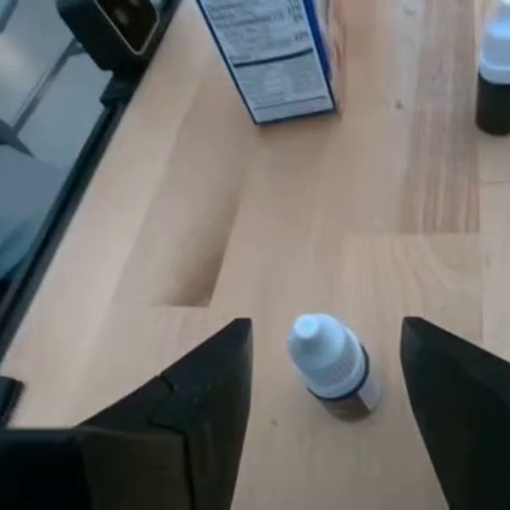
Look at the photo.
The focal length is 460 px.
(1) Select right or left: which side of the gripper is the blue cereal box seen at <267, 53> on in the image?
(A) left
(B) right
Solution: A
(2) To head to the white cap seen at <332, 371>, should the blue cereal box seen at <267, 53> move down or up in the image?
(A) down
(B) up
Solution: A
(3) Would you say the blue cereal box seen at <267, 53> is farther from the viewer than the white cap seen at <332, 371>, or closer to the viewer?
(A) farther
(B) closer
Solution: A
